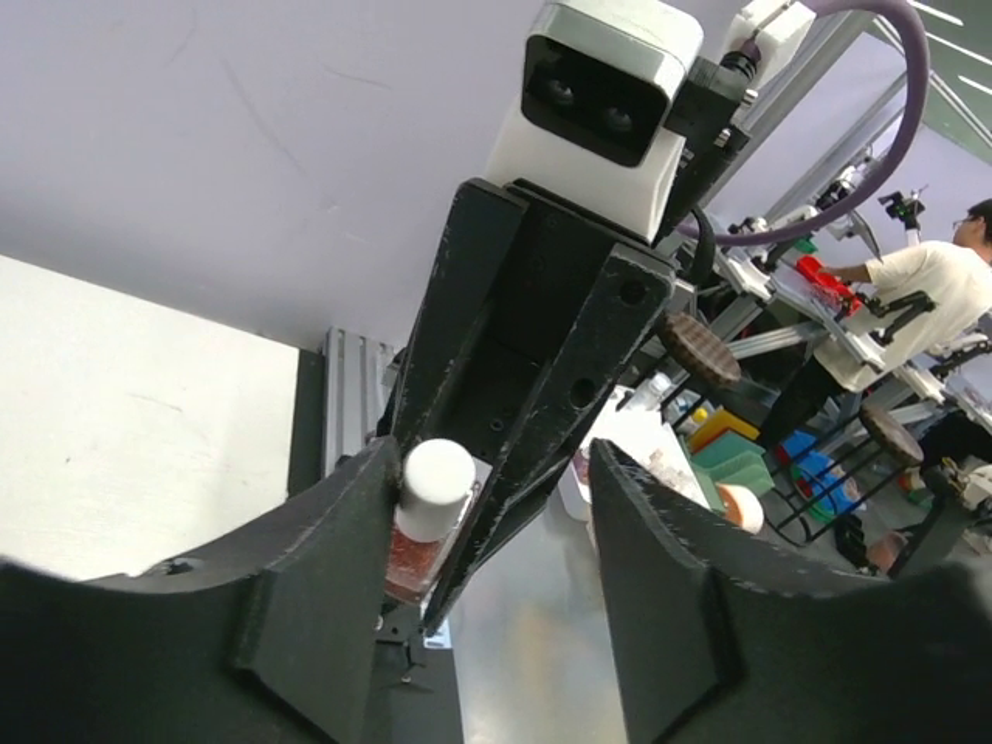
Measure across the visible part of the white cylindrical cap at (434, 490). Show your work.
Physical size: about 1.4 cm
Opposite edges: (404, 486), (466, 496)
Apparent size = sqrt((466 - 404)^2 + (496 - 486)^2) = 63 px
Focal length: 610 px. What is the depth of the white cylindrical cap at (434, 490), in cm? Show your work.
Distance from the camera = focal length * physical size / apparent size = 610 * 1.4 / 63 = 13.6 cm
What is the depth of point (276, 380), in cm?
68.2
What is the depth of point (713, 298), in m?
2.868
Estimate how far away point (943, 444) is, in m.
3.354
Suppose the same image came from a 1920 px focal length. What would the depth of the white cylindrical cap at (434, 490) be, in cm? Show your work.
Distance from the camera = focal length * physical size / apparent size = 1920 * 1.4 / 63 = 42.7 cm
